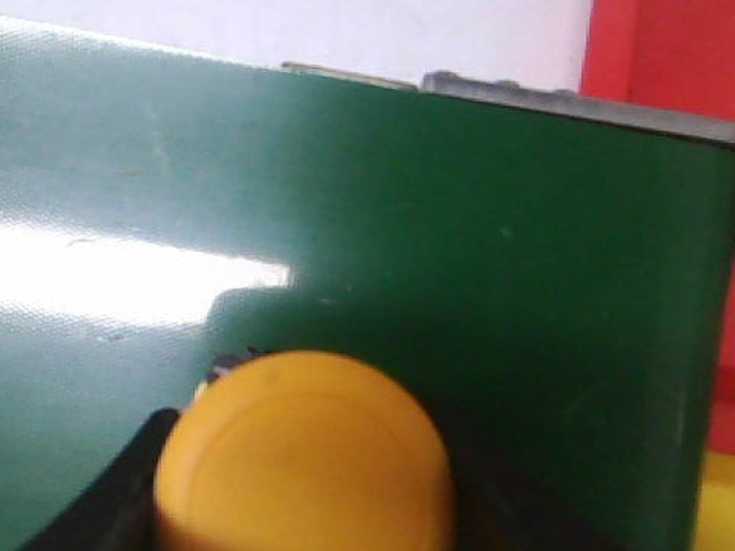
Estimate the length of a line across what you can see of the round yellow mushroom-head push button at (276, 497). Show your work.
Real span ≈ 3.5 cm
Edges: (155, 497), (451, 497)
Span in the image = 451 − 155 = 296 px
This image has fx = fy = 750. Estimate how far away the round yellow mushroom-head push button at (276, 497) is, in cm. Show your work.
Distance from the camera = focal length × real span ÷ span in the image = 750 × 3.5 ÷ 296 = 8.9 cm
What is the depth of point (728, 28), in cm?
25.5
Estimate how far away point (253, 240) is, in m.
0.17
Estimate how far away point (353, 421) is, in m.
0.09
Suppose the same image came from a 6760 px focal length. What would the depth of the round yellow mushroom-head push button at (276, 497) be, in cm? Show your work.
Distance from the camera = focal length × real span ÷ span in the image = 6760 × 3.5 ÷ 296 = 79.9 cm
